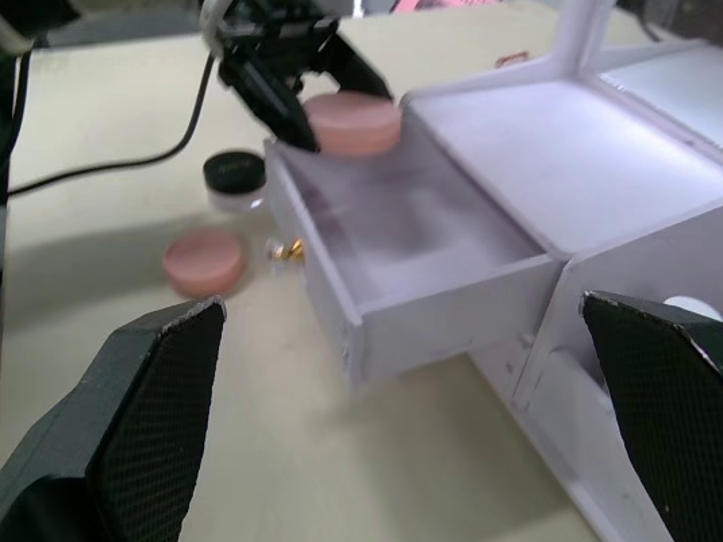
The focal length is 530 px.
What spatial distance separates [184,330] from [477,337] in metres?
0.175

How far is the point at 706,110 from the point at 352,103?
0.668ft

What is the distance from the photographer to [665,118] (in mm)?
296

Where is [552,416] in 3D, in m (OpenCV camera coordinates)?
(0.095, 0.072, 0.263)

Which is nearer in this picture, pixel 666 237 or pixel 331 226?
pixel 666 237

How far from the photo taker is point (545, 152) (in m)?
0.276

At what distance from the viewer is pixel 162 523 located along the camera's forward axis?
70 millimetres

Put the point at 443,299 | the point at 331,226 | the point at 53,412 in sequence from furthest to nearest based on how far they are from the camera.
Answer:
the point at 331,226 > the point at 443,299 > the point at 53,412

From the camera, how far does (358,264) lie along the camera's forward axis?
0.902 feet

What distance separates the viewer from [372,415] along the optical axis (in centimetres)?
29.4

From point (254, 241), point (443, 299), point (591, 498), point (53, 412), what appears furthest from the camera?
point (254, 241)

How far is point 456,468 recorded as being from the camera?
273mm

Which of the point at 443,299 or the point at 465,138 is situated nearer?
the point at 443,299

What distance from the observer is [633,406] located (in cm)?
8.7

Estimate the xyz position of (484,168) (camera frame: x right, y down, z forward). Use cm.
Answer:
(6.1, -5.1, 26.3)

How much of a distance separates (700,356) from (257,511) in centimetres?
23.2

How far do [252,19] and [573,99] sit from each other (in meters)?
0.196

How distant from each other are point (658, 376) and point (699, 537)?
2.2 cm

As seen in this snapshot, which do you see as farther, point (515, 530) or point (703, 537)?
point (515, 530)

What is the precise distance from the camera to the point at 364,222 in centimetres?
29.9

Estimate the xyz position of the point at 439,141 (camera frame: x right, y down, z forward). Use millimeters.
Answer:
(43, -70, 286)

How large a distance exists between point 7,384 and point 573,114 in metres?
0.364

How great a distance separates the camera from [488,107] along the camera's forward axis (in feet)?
1.023
